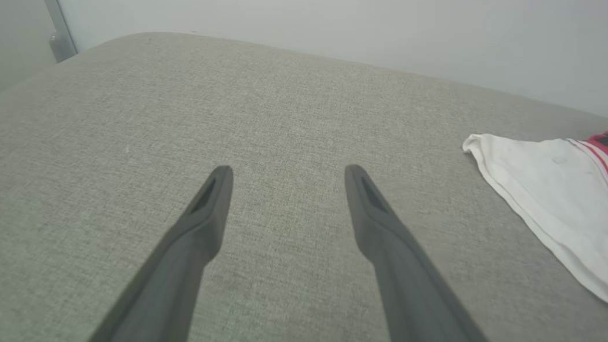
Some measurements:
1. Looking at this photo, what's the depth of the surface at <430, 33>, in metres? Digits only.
0.471
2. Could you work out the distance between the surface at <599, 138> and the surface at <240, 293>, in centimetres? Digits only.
33.7
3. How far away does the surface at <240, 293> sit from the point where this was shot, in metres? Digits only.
0.140
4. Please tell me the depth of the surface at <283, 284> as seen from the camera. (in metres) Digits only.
0.144
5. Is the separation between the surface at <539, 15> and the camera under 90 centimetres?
Yes
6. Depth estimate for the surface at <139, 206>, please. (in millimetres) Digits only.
167
